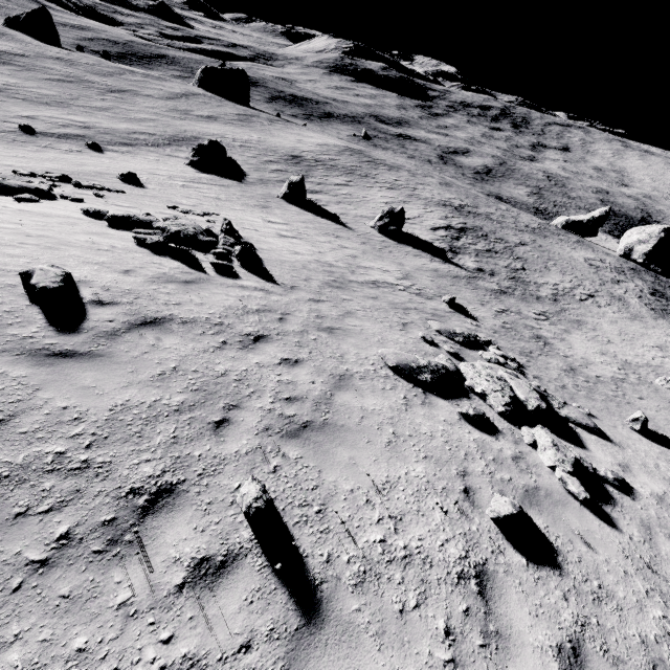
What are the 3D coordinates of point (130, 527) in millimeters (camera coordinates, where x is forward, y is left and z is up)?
(3631, 2218, -2082)

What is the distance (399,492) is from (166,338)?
5.10 meters

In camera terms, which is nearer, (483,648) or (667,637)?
(483,648)

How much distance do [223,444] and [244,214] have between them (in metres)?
19.4

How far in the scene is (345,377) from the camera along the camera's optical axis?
24.3 ft

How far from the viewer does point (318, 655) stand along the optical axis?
318 cm

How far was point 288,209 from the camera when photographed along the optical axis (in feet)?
86.3

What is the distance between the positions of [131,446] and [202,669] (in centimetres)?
258

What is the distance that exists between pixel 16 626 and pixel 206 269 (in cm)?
904

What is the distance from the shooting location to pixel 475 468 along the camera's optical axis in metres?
6.06

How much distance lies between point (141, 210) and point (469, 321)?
52.8 ft

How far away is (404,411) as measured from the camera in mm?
6910

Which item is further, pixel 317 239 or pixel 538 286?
pixel 538 286

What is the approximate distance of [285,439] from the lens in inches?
210

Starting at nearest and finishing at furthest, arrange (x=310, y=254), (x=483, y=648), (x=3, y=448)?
(x=483, y=648) < (x=3, y=448) < (x=310, y=254)

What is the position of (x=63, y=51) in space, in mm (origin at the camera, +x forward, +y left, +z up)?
(69062, 56005, 58379)

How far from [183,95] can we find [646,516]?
270 ft

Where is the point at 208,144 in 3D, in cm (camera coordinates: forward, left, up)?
(3312, 1247, 1879)

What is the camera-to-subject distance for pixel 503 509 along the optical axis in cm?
506

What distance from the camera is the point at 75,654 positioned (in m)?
2.74

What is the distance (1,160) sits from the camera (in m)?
21.8

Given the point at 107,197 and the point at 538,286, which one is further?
the point at 538,286

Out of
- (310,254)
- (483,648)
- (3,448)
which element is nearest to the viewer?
(483,648)
